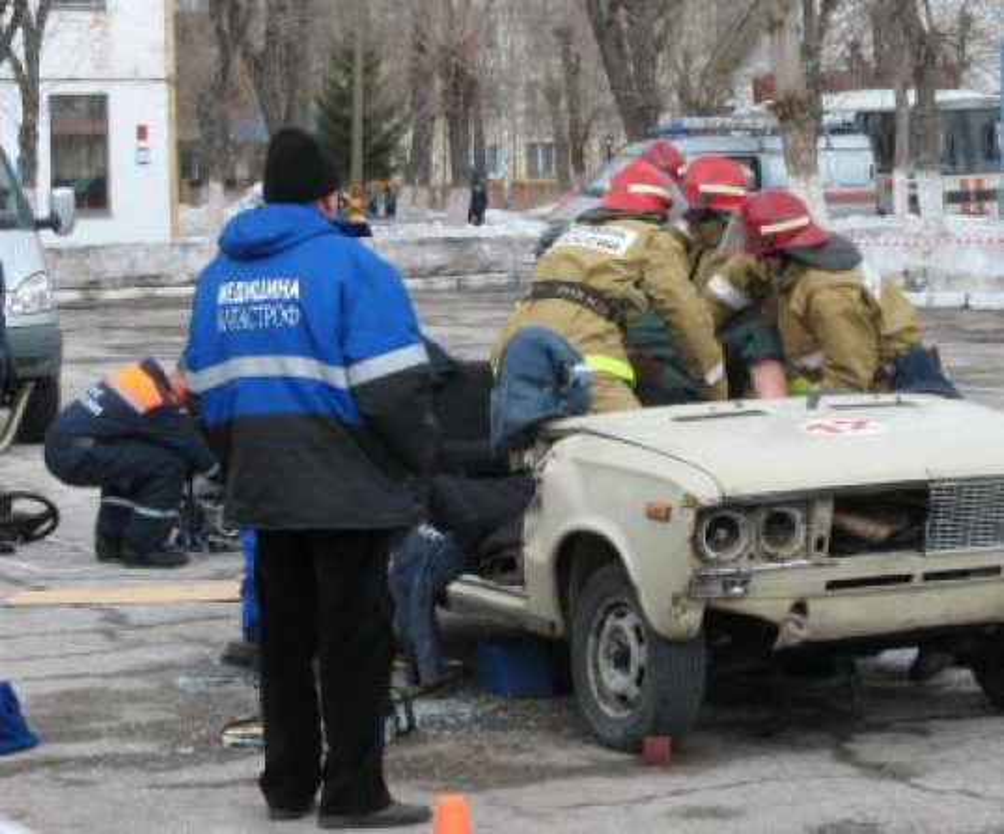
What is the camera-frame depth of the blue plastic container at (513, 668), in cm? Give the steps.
Opposite edges: (471, 668), (553, 668)
Real size parallel to the image plane: about 27.5 cm
Size in the image = 553 - 471 = 82 px
Focal length: about 2440 px
Depth = focal length * real size / size in the image = 2440 * 27.5 / 82 = 818.3 cm
